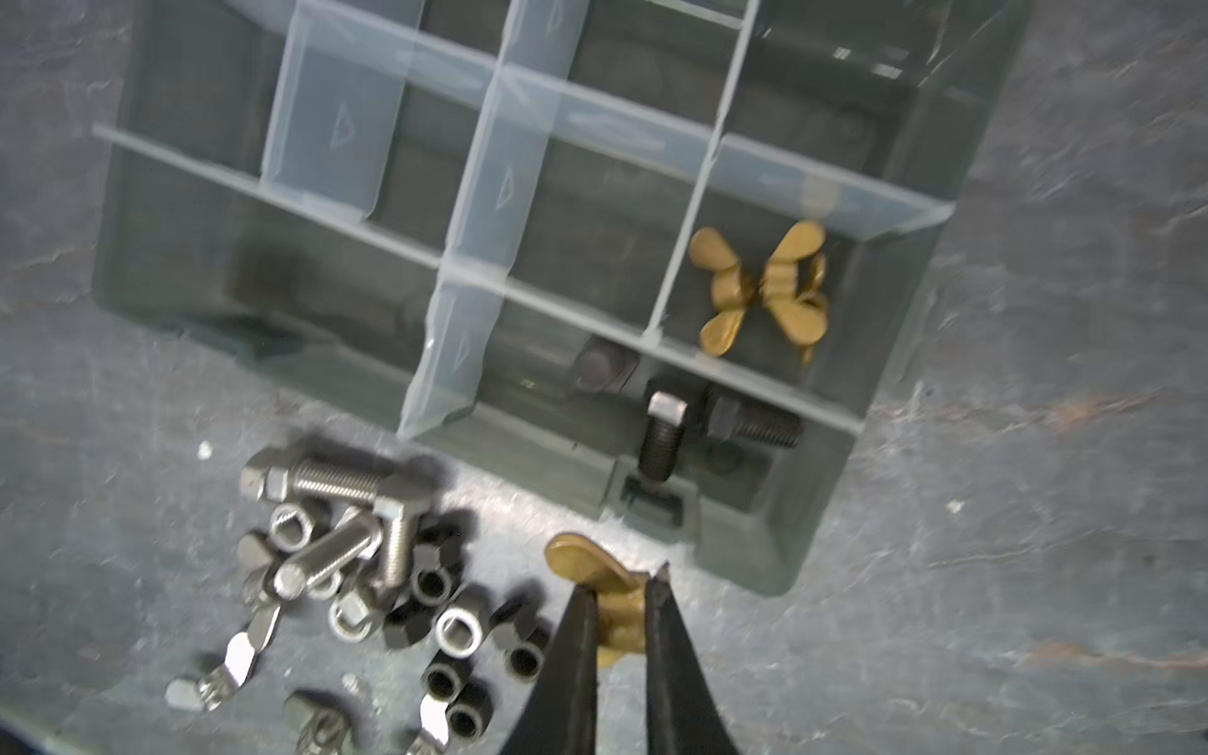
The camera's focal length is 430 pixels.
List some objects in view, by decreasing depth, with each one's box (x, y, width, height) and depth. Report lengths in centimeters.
black nut: [445, 682, 48, 60], 22.3 cm
black nut: [422, 652, 50, 50], 22.2 cm
silver nut: [269, 500, 59, 53], 22.2 cm
silver nut: [434, 586, 56, 72], 21.8 cm
silver hex bolt: [273, 507, 110, 93], 20.9 cm
black nut: [382, 600, 53, 49], 20.7 cm
silver nut: [328, 579, 56, 63], 20.5 cm
black nut: [410, 531, 53, 76], 20.0 cm
silver nut: [372, 473, 63, 47], 19.9 cm
silver nut: [648, 391, 41, 36], 17.0 cm
black hex bolt: [703, 388, 100, 60], 16.9 cm
clear plastic organizer box: [94, 0, 935, 594], 14.7 cm

